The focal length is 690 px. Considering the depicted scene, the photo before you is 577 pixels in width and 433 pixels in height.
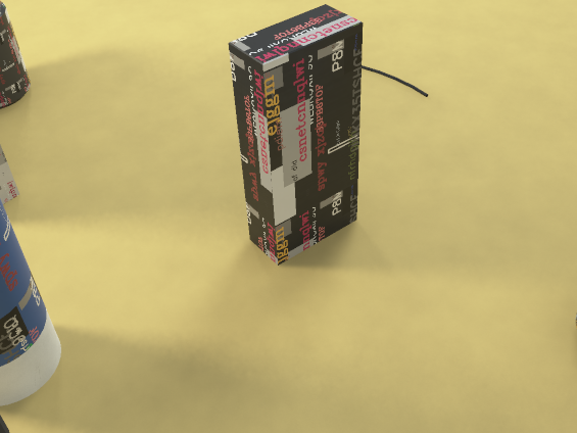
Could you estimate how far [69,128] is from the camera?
73.1 cm

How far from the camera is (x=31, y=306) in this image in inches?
18.00

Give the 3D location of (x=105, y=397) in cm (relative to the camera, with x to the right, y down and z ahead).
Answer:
(-12.7, 12.6, 48.0)

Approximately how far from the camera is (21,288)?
0.444 metres

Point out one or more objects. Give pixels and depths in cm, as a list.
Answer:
- box (299, 128): 49.7 cm

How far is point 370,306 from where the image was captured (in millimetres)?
531

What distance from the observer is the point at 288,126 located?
48.8cm

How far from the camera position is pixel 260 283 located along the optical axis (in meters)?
0.554

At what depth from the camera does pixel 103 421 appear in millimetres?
467

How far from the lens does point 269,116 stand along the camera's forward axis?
472 mm

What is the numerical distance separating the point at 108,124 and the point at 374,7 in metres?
0.391

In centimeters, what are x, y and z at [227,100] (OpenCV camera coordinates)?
(-6.7, -12.7, 75.7)
